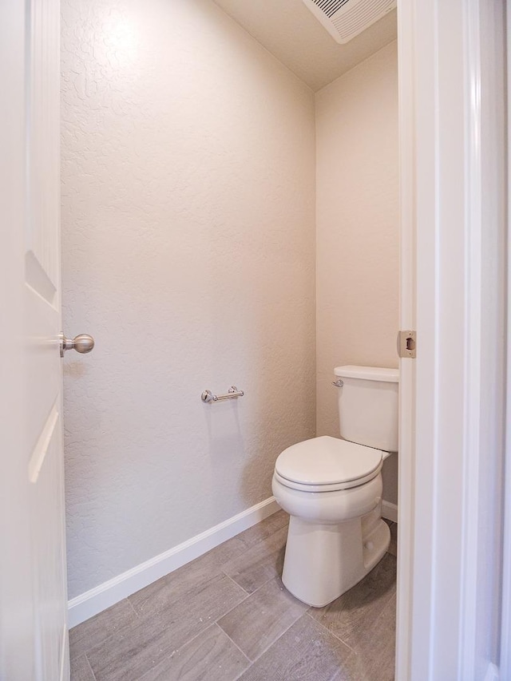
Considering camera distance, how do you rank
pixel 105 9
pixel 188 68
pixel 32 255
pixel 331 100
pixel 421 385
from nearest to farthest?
pixel 32 255 → pixel 421 385 → pixel 105 9 → pixel 188 68 → pixel 331 100

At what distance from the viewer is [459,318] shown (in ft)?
1.91

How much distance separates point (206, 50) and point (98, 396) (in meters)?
1.55

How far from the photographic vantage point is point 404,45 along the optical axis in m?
0.63

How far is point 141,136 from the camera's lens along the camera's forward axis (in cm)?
113

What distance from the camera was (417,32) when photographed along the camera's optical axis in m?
0.60

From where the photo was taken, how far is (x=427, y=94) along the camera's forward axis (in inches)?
23.5

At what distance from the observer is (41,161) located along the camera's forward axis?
0.46 meters

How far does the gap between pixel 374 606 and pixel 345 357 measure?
1.12 m

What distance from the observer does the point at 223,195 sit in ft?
4.58

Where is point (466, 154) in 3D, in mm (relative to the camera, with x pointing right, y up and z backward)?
(418, 368, -582)

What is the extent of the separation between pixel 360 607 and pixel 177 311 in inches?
51.7

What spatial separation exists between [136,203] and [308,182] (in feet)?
3.77

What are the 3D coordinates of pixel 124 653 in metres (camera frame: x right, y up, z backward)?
(-0.41, -0.98, -0.92)

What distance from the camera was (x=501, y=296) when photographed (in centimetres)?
69

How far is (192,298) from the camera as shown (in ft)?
4.23

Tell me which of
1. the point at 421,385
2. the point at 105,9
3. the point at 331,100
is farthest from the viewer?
the point at 331,100

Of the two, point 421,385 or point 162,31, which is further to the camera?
point 162,31

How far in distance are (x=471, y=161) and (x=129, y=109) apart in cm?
115

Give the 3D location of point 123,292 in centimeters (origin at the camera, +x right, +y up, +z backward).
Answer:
(-50, 18, -110)

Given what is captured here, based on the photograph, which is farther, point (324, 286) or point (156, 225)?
point (324, 286)

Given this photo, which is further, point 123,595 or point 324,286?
point 324,286

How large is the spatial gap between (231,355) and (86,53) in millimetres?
1218
